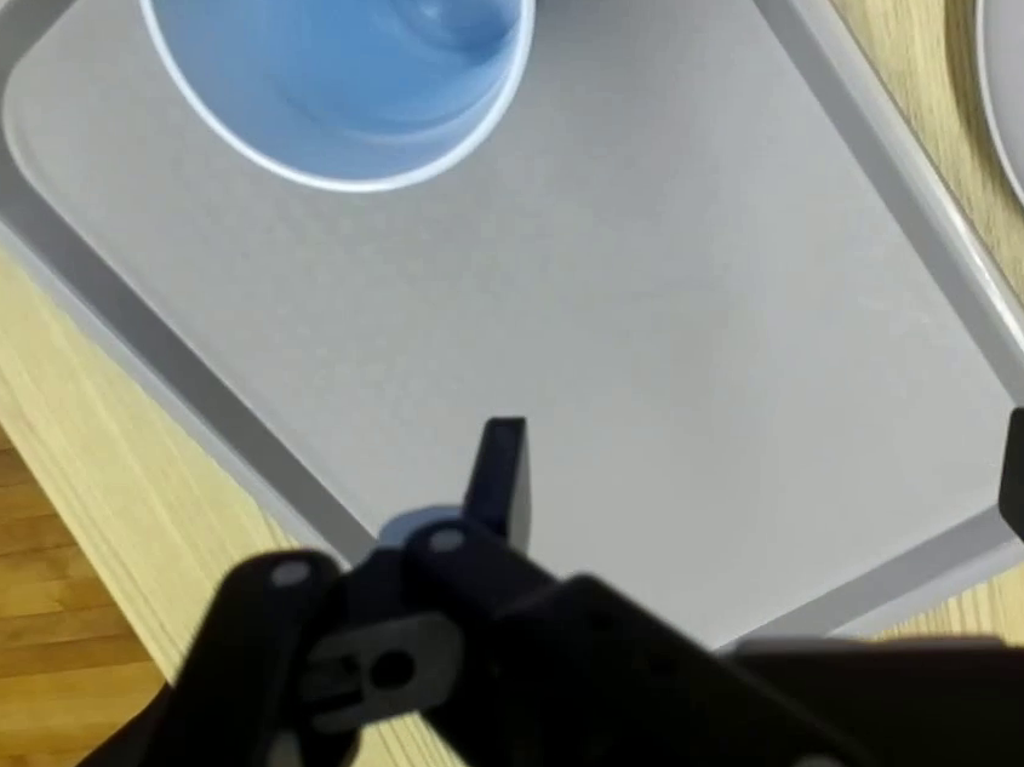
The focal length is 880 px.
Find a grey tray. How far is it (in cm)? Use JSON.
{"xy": [665, 321], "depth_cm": 35.3}
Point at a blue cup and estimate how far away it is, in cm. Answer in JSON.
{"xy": [338, 57], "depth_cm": 26.7}
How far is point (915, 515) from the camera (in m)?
0.380
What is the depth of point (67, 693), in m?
1.499
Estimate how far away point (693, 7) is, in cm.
30.6
